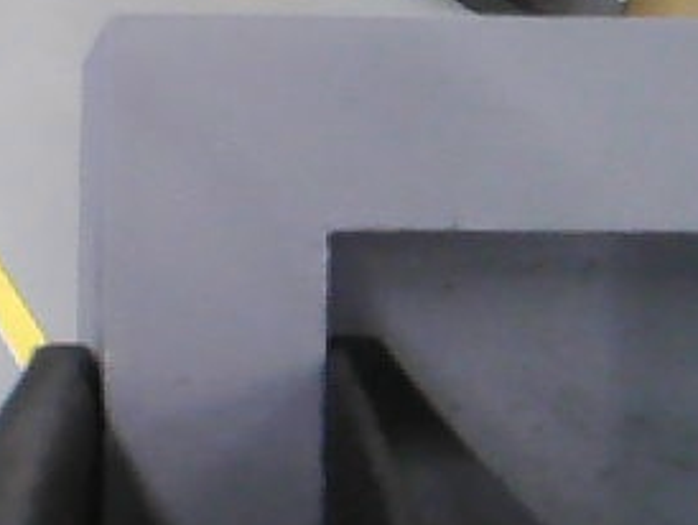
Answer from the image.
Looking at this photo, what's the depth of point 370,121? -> ~11.6 cm
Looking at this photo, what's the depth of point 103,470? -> ~11.3 cm
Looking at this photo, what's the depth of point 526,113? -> ~11.9 cm
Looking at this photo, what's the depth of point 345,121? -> ~11.5 cm
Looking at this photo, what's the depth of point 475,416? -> ~13.4 cm
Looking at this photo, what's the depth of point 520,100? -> ~11.9 cm
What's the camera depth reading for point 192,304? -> ~11.4 cm
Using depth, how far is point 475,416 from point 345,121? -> ~3.6 cm
